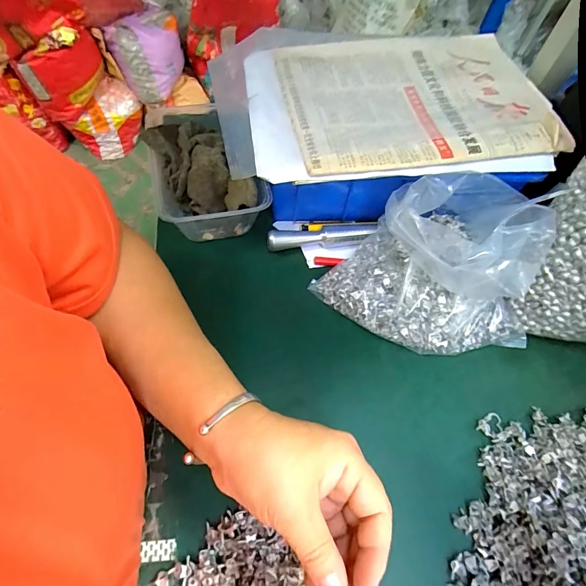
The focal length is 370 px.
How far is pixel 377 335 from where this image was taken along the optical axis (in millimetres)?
358

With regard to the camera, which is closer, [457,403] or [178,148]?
[457,403]

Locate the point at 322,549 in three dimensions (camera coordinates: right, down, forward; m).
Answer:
(0.015, 0.133, 0.193)

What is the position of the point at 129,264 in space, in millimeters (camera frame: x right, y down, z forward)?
(-115, -20, 261)

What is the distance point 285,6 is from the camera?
1.361 m

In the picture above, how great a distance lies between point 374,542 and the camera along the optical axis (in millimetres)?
196

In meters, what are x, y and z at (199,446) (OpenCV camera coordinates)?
(-0.056, 0.092, 0.223)

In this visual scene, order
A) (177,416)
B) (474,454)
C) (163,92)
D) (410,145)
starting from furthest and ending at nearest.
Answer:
(163,92) → (410,145) → (474,454) → (177,416)

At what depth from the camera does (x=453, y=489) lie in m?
0.307

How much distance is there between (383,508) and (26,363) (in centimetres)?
18.8

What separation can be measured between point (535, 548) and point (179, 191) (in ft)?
1.381

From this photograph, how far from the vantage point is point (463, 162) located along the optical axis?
35.3cm

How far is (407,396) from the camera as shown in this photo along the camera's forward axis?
1.119ft

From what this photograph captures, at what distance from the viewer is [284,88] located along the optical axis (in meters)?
0.375

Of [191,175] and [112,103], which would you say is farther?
[112,103]

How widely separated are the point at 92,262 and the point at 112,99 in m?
1.551

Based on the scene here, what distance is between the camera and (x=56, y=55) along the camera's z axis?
1269mm

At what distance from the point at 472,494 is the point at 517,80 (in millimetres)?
414

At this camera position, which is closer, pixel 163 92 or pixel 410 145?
pixel 410 145

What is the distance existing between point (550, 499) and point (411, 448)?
0.334 feet

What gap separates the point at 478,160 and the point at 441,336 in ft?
0.561

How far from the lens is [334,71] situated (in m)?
0.398

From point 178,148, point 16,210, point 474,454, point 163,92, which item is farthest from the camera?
point 163,92
